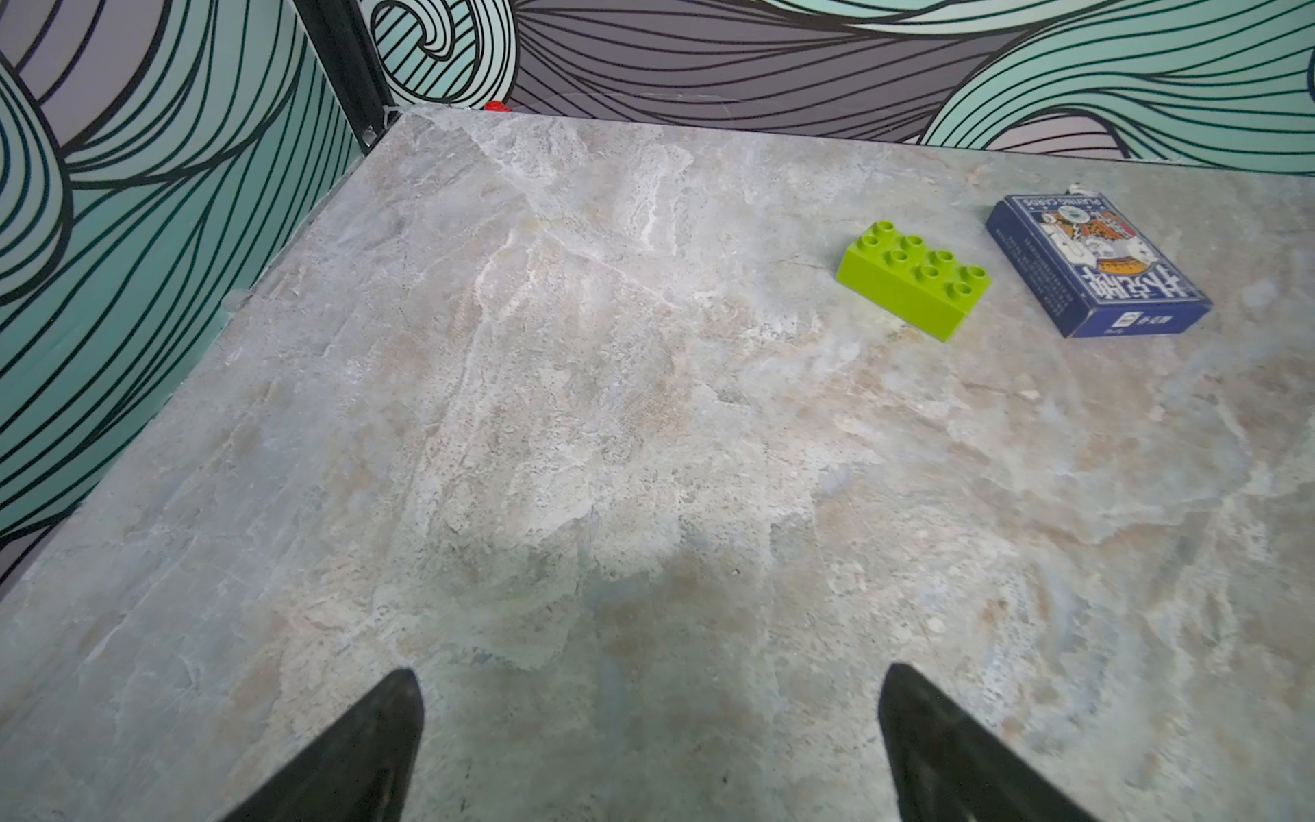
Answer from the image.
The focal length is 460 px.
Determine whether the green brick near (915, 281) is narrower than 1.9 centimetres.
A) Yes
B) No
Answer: B)
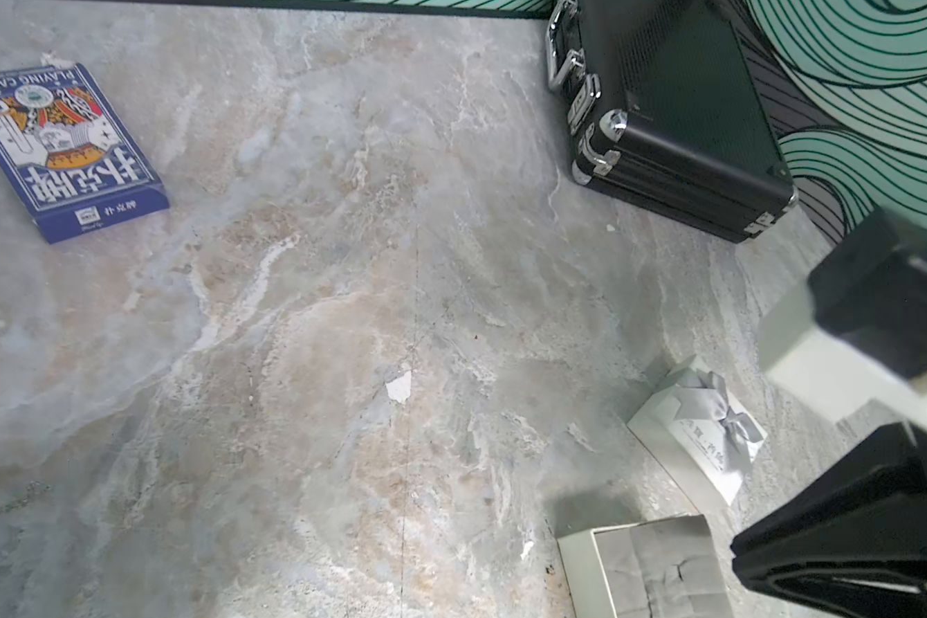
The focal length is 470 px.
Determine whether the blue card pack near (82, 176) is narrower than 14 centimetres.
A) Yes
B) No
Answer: A)
